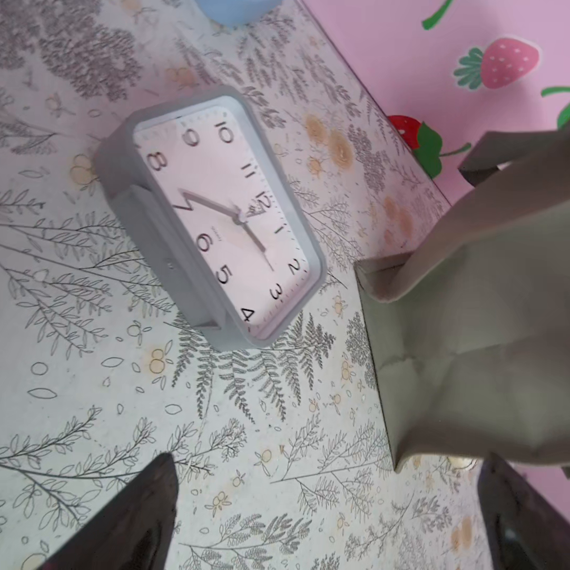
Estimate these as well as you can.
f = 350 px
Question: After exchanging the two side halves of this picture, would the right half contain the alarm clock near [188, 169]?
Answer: Yes

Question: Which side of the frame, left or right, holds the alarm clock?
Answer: Left

